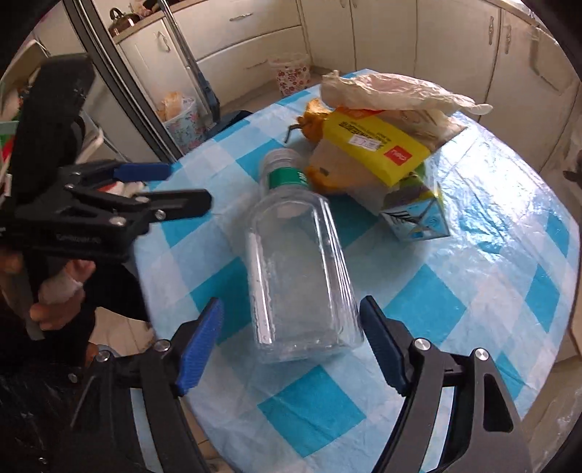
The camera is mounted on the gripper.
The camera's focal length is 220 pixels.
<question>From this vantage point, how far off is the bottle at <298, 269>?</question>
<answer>I'd estimate 0.116 metres.</answer>
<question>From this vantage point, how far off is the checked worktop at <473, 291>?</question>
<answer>I'd estimate 0.135 metres.</answer>
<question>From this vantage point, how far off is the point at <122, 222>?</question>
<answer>I'd estimate 0.070 metres.</answer>
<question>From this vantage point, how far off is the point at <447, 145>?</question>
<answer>I'd estimate 0.207 metres.</answer>
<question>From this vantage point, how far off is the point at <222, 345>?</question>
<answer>I'd estimate 0.152 metres.</answer>
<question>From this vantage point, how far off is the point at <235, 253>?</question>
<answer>I'd estimate 0.189 metres.</answer>
